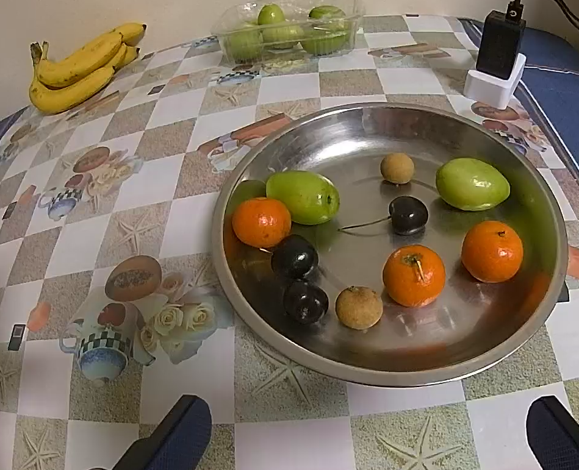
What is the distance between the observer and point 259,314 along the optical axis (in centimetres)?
20.6

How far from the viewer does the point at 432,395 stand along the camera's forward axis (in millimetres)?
183

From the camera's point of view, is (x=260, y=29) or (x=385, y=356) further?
(x=260, y=29)

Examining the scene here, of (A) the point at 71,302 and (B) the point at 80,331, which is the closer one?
(B) the point at 80,331

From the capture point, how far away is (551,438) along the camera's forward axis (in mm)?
67

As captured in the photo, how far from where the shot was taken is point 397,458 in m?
0.165

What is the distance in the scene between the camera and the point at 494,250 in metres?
0.200

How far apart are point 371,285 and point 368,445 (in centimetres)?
10.1

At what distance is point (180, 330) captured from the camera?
239mm

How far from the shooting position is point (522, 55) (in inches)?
14.22

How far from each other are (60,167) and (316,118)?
1.071 feet

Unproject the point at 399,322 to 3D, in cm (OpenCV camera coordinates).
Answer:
(6.6, 5.3, 21.5)

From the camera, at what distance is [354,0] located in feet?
1.490

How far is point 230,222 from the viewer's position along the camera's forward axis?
252mm

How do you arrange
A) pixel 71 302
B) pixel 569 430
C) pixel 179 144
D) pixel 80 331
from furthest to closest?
pixel 179 144, pixel 71 302, pixel 80 331, pixel 569 430

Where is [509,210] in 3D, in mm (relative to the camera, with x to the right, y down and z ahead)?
(162, -23, 245)

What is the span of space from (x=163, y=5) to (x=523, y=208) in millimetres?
601

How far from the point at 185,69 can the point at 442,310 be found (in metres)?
0.468

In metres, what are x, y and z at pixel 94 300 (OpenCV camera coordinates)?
(-0.159, 0.045, 0.269)

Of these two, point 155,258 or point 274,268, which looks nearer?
point 274,268

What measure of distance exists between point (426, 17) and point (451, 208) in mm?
414

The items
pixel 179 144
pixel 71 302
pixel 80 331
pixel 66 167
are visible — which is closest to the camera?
pixel 80 331

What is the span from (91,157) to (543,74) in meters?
0.573
